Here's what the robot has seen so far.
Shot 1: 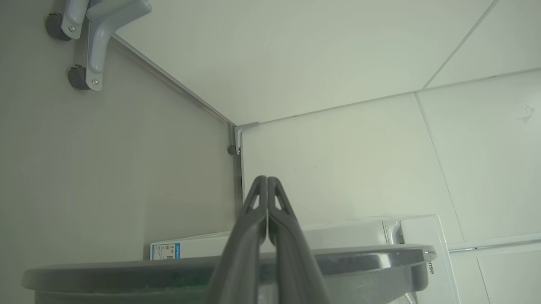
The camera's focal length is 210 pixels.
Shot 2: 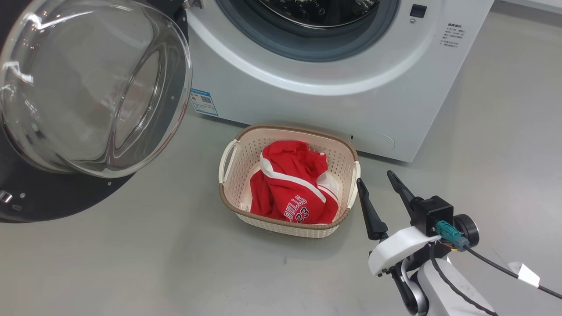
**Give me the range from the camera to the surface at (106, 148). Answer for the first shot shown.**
57.2 centimeters

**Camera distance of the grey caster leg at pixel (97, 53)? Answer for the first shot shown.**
54.3 centimeters

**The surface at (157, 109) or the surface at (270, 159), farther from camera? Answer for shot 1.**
The surface at (270, 159)

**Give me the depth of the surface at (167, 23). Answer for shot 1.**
57.9 centimeters

